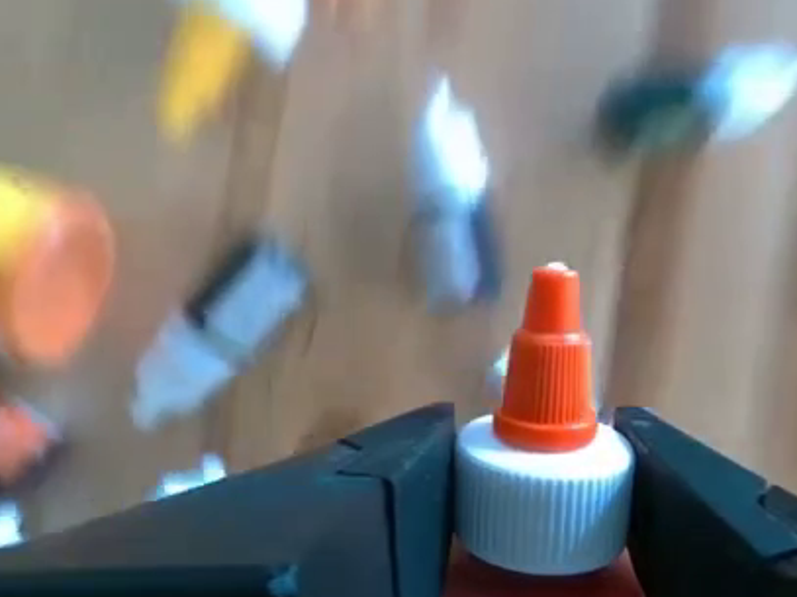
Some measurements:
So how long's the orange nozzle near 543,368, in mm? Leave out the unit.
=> 26
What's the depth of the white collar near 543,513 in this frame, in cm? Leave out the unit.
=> 8.2
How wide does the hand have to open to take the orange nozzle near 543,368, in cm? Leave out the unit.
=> 1.2
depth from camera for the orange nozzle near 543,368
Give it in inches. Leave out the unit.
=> 3.5
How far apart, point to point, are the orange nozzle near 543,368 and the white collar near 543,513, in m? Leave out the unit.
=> 0.019
